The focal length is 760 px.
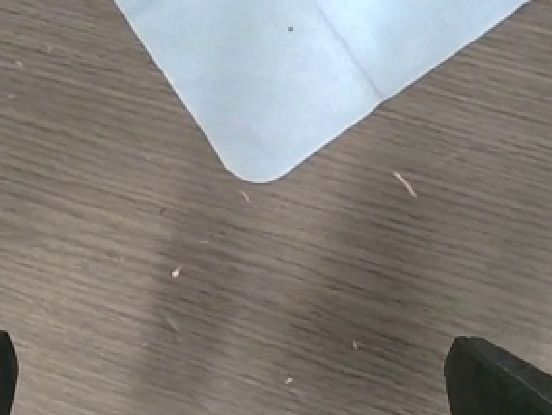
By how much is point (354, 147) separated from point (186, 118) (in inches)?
2.12

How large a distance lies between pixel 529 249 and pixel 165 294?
0.369 feet

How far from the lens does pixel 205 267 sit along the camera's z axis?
0.24 metres

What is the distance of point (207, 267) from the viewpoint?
0.24 m

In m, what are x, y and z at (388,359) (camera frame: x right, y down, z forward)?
(0.034, 0.047, 0.231)

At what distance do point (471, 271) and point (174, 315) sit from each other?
9.3 centimetres

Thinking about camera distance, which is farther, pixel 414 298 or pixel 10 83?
pixel 10 83

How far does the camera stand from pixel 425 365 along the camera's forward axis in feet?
0.75

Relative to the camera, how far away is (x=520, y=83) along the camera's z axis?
22.9cm

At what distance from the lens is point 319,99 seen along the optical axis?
9.33 inches

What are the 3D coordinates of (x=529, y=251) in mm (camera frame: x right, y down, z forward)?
(75, 13, 227)

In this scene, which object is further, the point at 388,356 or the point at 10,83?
the point at 10,83

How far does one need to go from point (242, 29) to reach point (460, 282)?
10.3cm

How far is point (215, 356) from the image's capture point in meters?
0.24

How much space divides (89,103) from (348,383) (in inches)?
4.81

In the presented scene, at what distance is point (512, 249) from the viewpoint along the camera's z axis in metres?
0.23

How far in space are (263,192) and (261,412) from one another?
0.227 ft

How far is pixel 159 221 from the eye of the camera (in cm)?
24.3

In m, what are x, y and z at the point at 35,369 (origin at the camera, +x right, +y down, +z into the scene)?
(-0.081, 0.054, 0.247)

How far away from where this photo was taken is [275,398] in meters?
0.24
